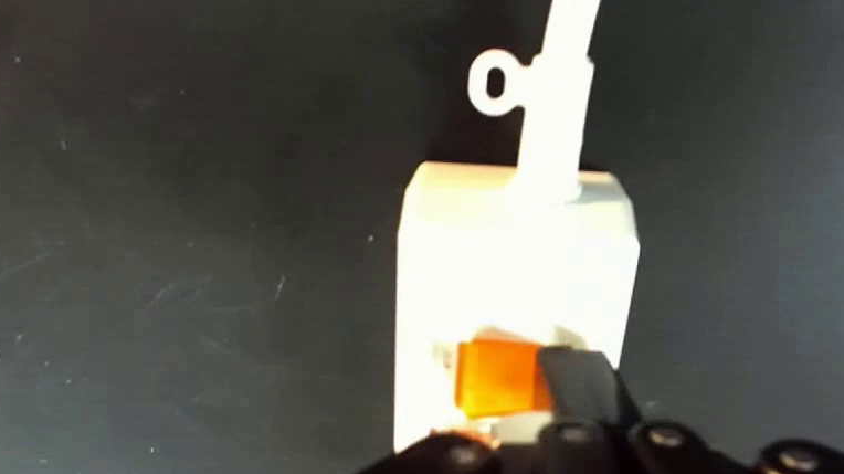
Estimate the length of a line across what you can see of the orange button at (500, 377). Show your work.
Real span ≈ 1.8 cm
Edges: (496, 335), (504, 416)
Span in pixels = √((504 − 496)² + (416 − 335)²) = 81 px
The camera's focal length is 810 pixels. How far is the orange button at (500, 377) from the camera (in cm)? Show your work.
Distance = focal length × real span ÷ span in pixels = 810 × 1.8 ÷ 81 = 18.0 cm
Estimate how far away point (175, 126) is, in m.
0.199
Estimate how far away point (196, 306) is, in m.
0.225
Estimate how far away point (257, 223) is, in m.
0.210
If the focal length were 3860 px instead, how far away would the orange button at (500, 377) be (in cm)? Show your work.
Distance = focal length × real span ÷ span in pixels = 3860 × 1.8 ÷ 81 = 85.8 cm
